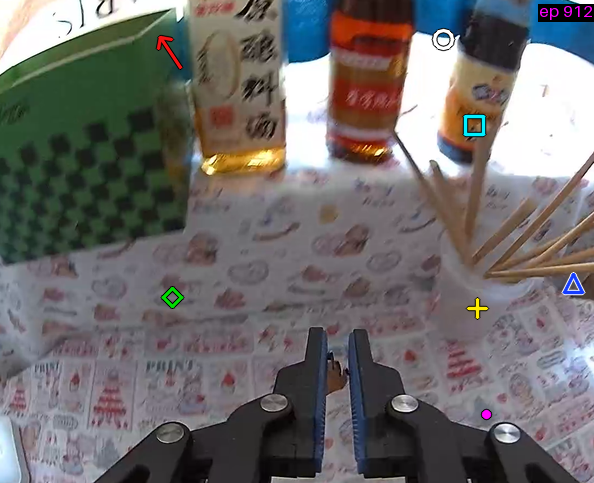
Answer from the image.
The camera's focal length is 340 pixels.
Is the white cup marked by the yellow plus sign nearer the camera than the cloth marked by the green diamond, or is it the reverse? the white cup
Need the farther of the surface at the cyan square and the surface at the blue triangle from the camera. the surface at the blue triangle
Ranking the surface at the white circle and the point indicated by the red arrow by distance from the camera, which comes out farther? the surface at the white circle
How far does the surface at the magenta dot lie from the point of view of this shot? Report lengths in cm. 24.5 centimetres
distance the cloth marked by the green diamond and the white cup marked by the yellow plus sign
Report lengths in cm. 27.9 centimetres
